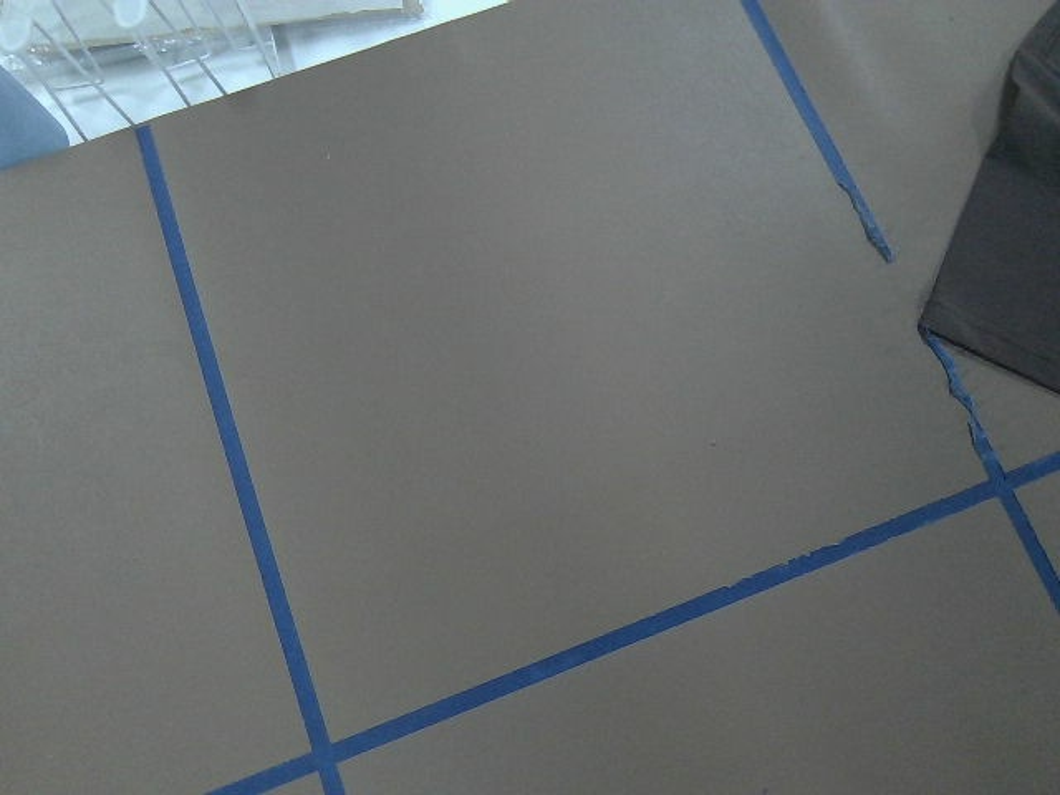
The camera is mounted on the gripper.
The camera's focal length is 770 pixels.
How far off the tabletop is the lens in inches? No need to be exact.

The lens's height over the tabletop is 17 inches.

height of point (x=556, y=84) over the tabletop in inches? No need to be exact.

Point (x=556, y=84) is 0 inches above the tabletop.

